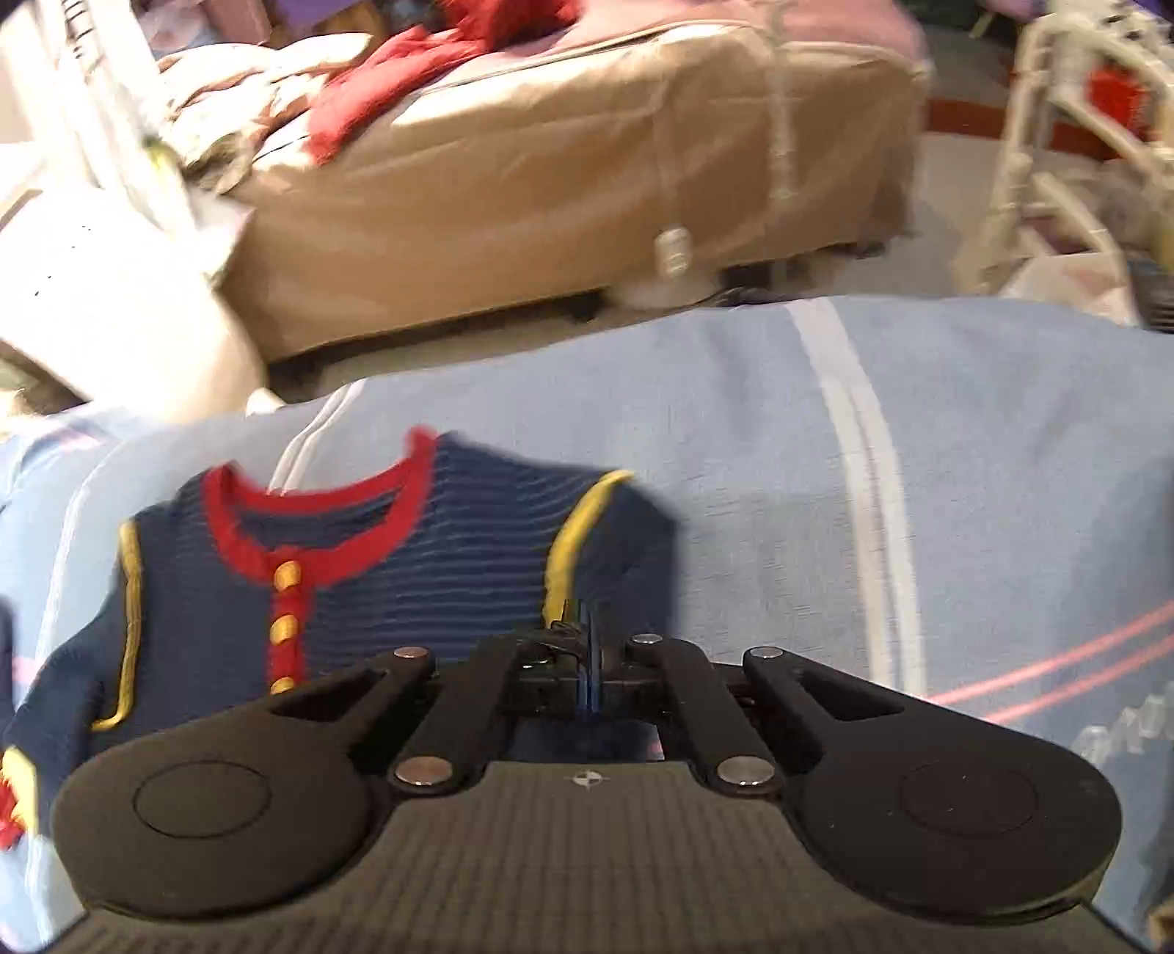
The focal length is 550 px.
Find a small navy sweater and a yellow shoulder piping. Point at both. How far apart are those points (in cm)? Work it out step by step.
Small navy sweater: pixel (242, 594), depth ~ 25.2 cm
Yellow shoulder piping: pixel (569, 541), depth ~ 20.7 cm
Gap in the image plane ~ 18.9 cm
Depth gap = 25.2 - 20.7 = 4.5 cm
Total distance = sqrt(gap in the image plane**2 + depth gap**2) = sqrt(18.9**2 + 4.5**2) = 19.4 cm
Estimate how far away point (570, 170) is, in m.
0.741
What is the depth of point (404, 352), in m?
1.206
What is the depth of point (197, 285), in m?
0.789
